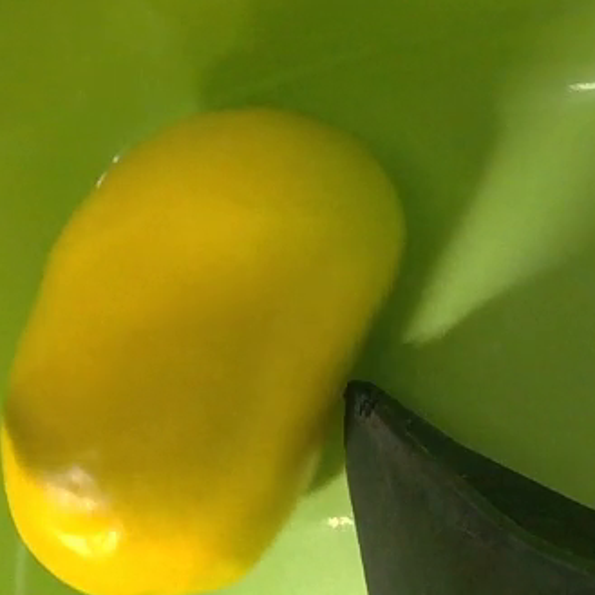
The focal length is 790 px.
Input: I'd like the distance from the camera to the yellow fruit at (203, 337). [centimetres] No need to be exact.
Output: approx. 13 cm
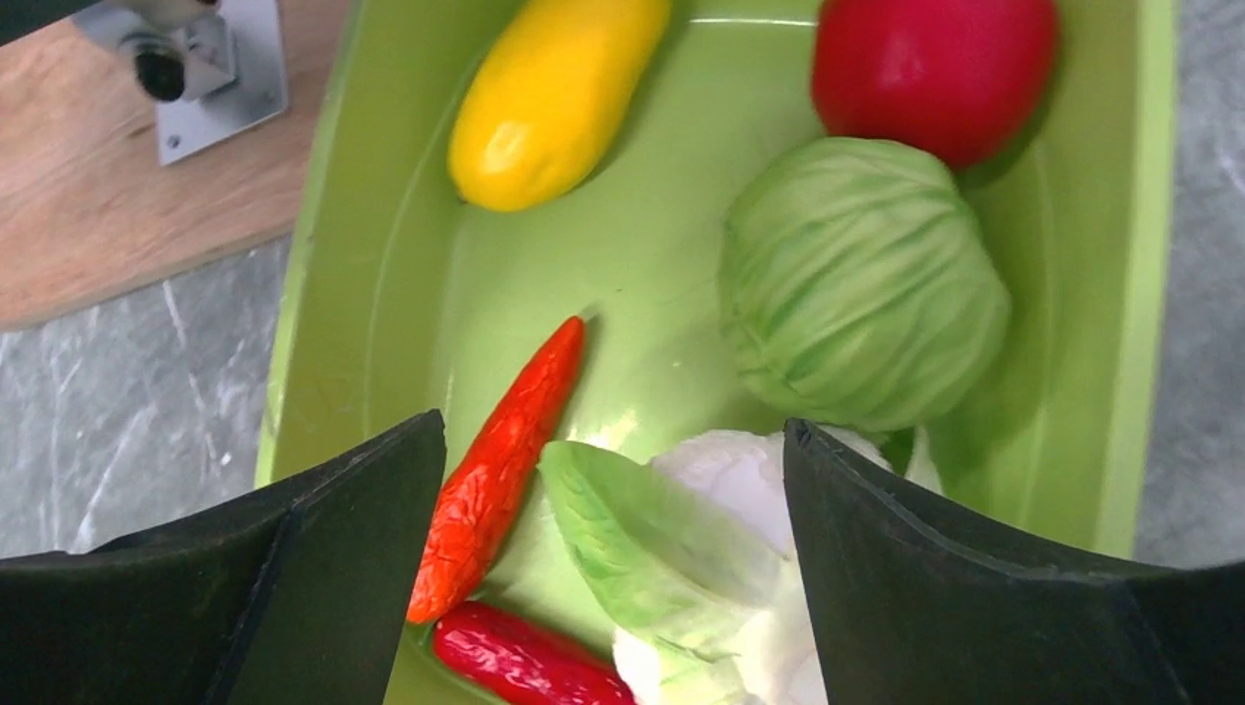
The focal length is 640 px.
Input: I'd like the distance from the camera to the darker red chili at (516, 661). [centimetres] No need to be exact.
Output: approx. 26 cm
